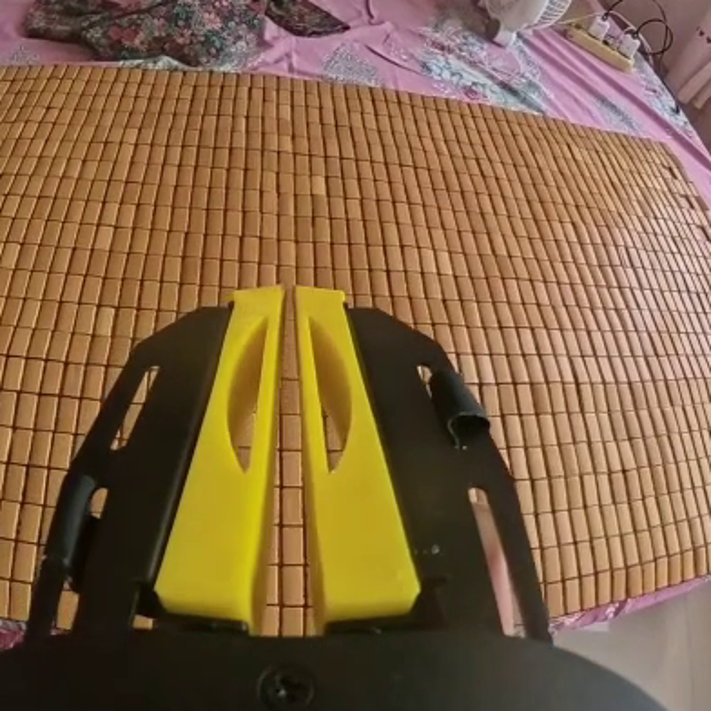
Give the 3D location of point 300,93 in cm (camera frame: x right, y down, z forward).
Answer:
(-8.3, -42.6, 75.8)

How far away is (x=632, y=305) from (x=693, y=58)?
1258 millimetres

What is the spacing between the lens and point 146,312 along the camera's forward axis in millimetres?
539

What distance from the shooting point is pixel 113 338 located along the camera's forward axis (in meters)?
0.517

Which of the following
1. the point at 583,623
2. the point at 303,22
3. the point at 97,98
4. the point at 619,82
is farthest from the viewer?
the point at 619,82

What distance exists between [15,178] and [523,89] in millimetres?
936

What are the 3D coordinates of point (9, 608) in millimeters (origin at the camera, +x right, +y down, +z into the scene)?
(-310, 249, 378)

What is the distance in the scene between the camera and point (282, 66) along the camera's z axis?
0.782m

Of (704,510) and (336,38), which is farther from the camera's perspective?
(336,38)

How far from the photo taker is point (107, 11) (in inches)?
27.25

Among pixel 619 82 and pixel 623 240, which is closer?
pixel 623 240

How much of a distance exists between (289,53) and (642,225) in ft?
2.294

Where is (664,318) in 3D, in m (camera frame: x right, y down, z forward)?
(0.482, -0.045, 0.722)

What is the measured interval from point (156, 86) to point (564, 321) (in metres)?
0.718

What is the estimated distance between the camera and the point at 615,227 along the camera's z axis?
785 millimetres

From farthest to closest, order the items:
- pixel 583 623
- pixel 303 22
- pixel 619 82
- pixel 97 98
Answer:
1. pixel 619 82
2. pixel 303 22
3. pixel 97 98
4. pixel 583 623

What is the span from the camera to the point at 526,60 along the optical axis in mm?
984

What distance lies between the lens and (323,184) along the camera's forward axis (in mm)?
681

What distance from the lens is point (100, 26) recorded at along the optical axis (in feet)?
2.210

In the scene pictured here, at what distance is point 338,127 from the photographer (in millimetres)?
740

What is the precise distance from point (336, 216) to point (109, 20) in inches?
21.29

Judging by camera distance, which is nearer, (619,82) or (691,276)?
(691,276)

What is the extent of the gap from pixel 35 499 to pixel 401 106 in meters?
0.784
